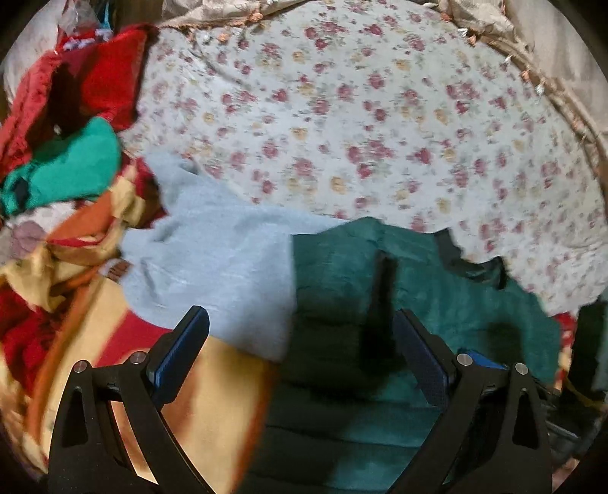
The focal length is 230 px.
<question>Tell me the distance between the surface at x=237, y=84 and the surface at x=375, y=121. In mm, please. Roughly is fine.</question>
<answer>263</answer>
<question>Depth of the surface at x=455, y=364 from the viewer in mm? Roughly is fine.</question>
<answer>64</answer>
<question>what is distance of the surface at x=237, y=84 to the camera
In mm, please. Roughly is fine.</question>
<answer>350</answer>
<question>What's the depth of the surface at x=227, y=118 in this frame in mm? Roughly is fine.</question>
<answer>350</answer>
